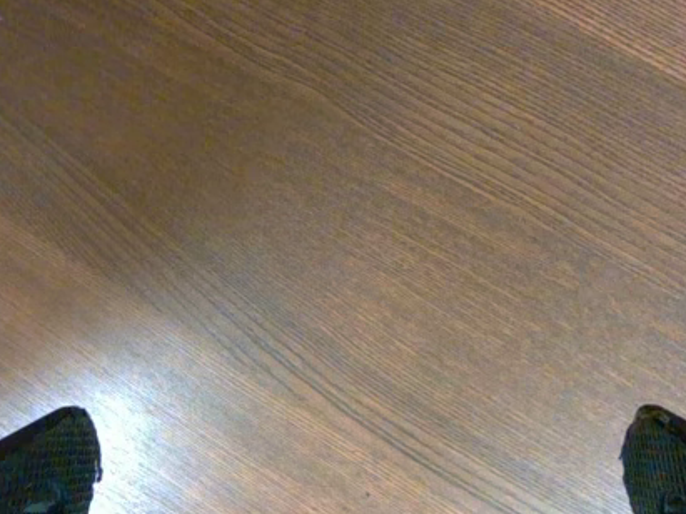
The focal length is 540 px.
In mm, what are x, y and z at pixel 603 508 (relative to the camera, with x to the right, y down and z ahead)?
(154, 148, 314)

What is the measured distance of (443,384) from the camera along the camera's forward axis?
0.333 metres

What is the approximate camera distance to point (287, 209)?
0.351m

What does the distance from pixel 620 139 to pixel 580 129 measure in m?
0.023

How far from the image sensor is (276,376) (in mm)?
360

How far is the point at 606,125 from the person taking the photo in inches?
11.80

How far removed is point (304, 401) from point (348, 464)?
4.9cm

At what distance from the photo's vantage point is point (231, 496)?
374 mm

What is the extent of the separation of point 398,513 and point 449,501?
0.112ft

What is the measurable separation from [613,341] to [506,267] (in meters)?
0.074

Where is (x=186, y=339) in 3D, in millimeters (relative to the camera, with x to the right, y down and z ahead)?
(-106, 56, 375)

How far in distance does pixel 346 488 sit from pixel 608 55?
1.009 feet

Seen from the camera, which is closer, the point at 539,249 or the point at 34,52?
the point at 539,249

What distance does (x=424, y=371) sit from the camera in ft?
1.099

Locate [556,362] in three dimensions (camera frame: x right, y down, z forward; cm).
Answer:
(12.6, 6.3, 31.5)

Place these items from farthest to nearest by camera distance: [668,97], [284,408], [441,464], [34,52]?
[34,52], [284,408], [441,464], [668,97]

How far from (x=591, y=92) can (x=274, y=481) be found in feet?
1.030

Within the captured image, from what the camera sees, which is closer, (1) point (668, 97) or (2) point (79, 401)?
(1) point (668, 97)

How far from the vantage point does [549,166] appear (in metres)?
0.309

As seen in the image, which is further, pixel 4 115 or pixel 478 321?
pixel 4 115

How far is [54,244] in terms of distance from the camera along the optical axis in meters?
0.396

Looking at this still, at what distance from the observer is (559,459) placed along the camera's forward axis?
0.319m

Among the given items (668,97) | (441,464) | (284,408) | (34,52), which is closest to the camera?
(668,97)
